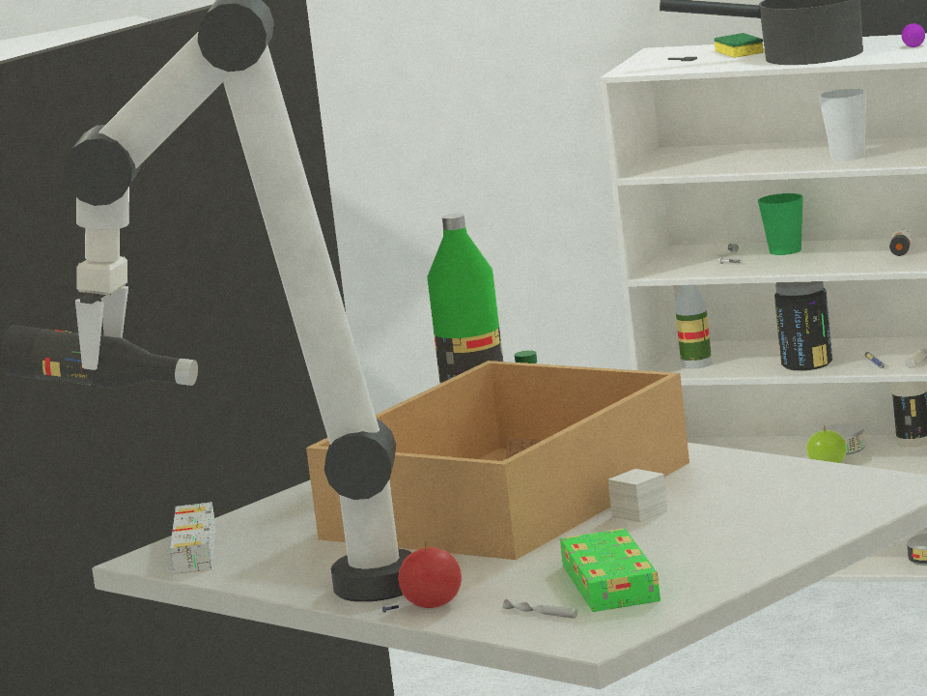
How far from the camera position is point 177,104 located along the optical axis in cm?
419.4

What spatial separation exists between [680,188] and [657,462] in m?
1.887

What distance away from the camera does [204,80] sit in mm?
4187

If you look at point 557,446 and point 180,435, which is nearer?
point 557,446

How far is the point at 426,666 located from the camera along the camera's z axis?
20.137ft

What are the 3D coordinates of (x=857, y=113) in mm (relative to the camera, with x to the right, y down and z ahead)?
(663, -394, 6167)

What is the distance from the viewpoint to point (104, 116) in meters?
4.850

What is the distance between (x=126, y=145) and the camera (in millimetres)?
4205

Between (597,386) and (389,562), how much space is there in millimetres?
540

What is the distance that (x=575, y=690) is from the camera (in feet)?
19.484

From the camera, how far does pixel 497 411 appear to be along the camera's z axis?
4862mm

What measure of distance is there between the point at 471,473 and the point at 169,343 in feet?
2.332

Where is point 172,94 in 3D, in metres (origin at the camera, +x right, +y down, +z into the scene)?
(-0.332, -0.289, 4.189)

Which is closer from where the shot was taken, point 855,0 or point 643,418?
point 643,418

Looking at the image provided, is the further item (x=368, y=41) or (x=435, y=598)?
(x=368, y=41)

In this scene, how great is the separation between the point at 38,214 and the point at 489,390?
0.635 m

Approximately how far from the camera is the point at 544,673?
407.1 cm

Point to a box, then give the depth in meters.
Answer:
(192, 537), 4.529 meters
